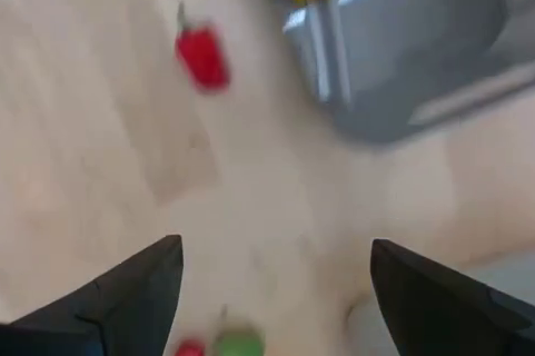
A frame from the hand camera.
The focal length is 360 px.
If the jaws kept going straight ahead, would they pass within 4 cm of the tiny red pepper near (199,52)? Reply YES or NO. NO
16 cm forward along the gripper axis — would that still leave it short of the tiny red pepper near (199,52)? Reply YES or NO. NO
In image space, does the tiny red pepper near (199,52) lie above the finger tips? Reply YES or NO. YES
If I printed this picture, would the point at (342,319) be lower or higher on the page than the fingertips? lower
